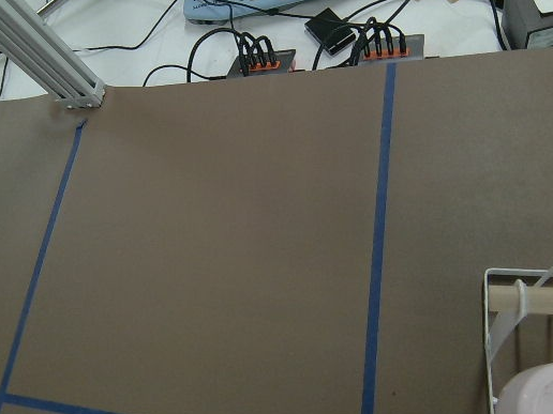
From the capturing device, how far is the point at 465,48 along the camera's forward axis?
645 mm

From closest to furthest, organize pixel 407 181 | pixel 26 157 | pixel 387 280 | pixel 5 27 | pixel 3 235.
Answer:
pixel 387 280 < pixel 407 181 < pixel 5 27 < pixel 3 235 < pixel 26 157

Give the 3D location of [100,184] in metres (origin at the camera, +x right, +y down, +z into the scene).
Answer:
(-0.218, -0.028, 0.603)

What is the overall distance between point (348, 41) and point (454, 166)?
30.1 cm

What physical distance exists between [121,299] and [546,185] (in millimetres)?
430

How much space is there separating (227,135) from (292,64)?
0.596 ft

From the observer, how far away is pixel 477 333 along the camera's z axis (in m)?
0.414

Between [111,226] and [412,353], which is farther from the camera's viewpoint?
[111,226]

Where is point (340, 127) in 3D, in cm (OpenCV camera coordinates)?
(6.8, -8.5, 53.3)

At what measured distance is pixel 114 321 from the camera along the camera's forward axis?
52.1cm

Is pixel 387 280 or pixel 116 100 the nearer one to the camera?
pixel 387 280

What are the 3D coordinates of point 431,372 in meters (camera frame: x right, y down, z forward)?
(0.127, 0.137, 0.413)

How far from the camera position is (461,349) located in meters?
0.413

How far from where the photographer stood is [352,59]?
60.3 centimetres

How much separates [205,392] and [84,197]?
290 millimetres

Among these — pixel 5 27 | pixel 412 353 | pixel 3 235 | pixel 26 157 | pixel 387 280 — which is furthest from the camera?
pixel 26 157

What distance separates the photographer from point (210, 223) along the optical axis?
53.5cm

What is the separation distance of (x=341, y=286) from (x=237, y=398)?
0.462ft

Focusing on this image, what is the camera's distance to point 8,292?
1.903 ft

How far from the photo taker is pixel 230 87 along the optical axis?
0.601m

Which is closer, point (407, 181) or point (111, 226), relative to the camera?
point (407, 181)

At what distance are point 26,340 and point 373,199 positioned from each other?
413 mm

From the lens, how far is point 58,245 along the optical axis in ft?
1.922
